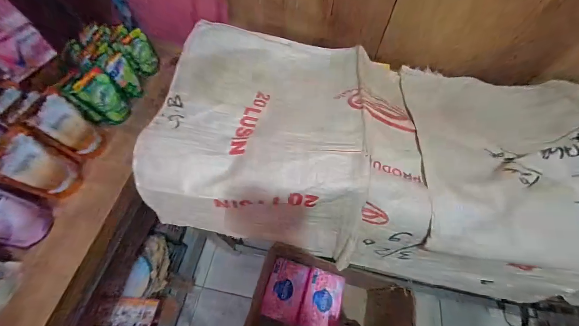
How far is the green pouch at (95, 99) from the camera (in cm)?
71.5
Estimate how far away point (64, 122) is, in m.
0.625
